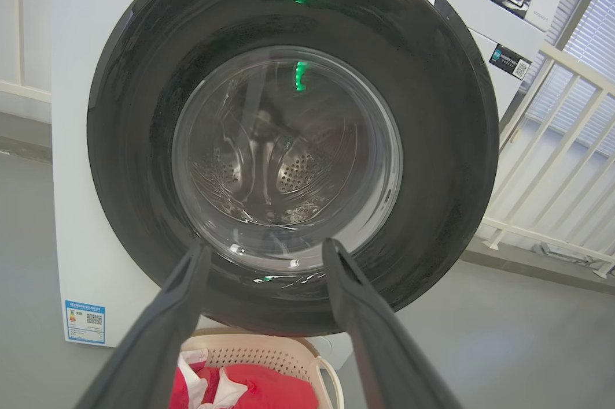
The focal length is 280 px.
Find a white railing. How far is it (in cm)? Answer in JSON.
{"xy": [589, 227], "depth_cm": 132.5}
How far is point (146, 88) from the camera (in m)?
0.299
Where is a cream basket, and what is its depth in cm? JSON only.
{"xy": [277, 353], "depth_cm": 52.1}
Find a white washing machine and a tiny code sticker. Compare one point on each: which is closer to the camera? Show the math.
White washing machine: pixel (363, 91), depth ≈ 33.3 cm
Tiny code sticker: pixel (85, 315), depth ≈ 46.7 cm
Depths: 33.3 < 46.7
Closer: white washing machine
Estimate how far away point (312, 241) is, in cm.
45.0
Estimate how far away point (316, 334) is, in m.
0.393
